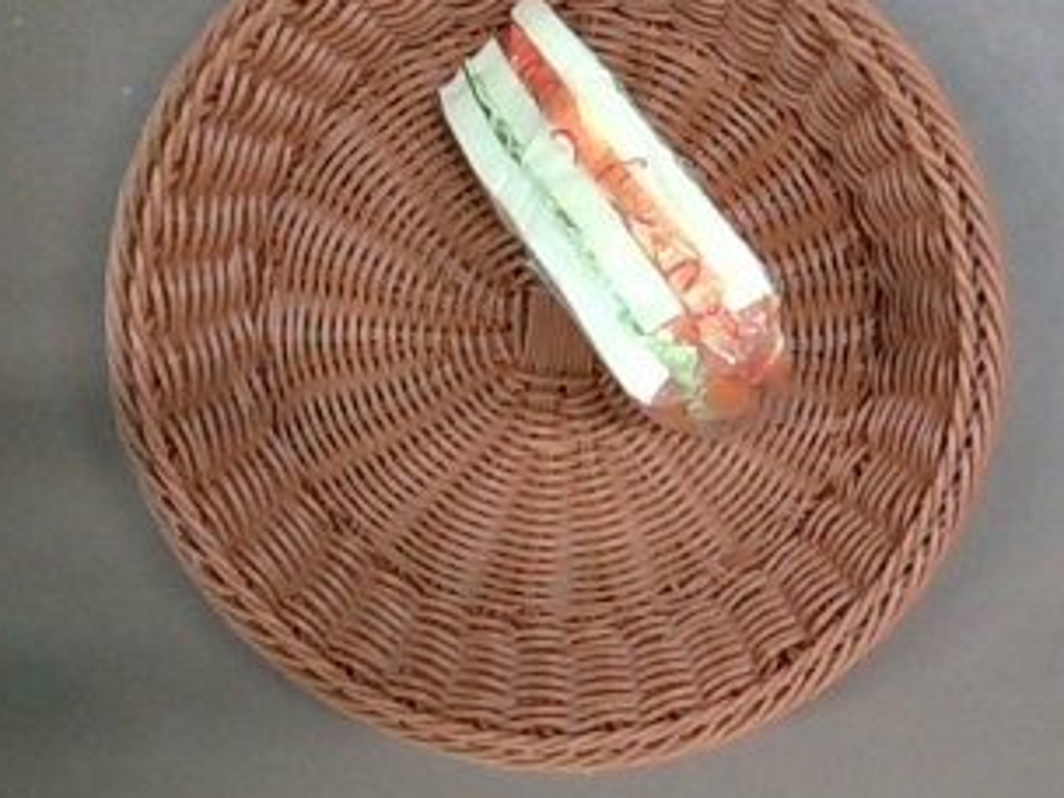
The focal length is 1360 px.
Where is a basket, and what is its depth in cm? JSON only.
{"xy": [369, 481], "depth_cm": 49.1}
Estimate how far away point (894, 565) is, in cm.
46.2
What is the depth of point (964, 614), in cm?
52.2
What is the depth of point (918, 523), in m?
0.458
